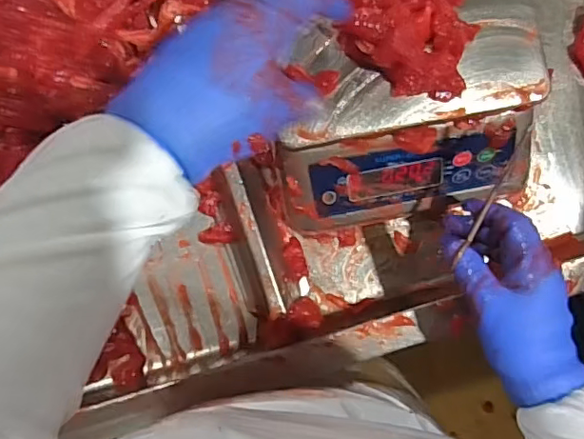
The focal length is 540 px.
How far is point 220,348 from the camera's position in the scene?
1.764 feet

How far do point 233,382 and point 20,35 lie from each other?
37.9 cm

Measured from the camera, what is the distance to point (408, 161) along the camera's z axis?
464 mm

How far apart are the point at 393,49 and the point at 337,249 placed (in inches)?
8.80

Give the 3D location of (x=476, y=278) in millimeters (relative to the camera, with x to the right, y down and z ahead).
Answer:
(144, 45, 415)

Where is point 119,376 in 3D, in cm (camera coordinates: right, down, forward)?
(-16.3, 14.8, 53.8)

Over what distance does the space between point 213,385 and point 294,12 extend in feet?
1.072

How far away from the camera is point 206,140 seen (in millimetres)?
291

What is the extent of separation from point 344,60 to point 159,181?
202mm

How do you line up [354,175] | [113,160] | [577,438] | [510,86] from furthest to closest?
[354,175], [510,86], [577,438], [113,160]

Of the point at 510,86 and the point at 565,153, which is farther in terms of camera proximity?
the point at 565,153

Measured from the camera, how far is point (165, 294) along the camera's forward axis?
1.768 ft

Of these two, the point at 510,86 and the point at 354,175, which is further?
the point at 354,175

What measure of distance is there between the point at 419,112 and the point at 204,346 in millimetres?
304

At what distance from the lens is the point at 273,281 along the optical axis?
483 millimetres

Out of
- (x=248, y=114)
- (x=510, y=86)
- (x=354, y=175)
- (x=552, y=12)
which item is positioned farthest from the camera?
(x=552, y=12)

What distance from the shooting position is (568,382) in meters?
0.404

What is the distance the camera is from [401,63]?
15.31 inches

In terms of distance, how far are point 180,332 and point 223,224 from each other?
113 mm

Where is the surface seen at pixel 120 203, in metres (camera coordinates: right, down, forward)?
(-0.084, -0.009, 0.271)

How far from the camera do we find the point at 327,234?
54.2cm

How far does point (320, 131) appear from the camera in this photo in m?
0.419

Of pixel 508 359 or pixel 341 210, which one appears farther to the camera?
pixel 341 210
